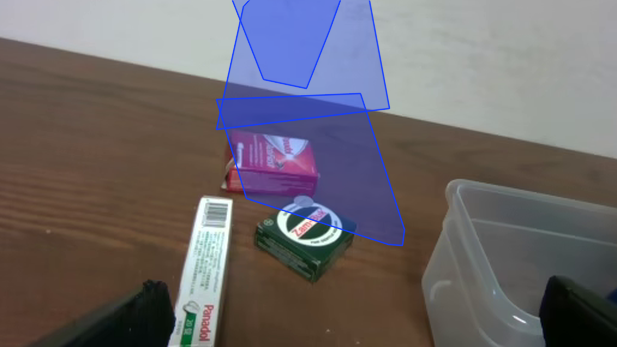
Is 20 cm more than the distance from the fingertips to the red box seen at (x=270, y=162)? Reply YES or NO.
NO

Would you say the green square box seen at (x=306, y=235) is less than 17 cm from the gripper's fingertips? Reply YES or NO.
NO

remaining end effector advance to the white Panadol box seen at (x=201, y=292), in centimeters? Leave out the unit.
9.6

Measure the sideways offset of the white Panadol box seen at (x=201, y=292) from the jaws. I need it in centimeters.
8.3 left

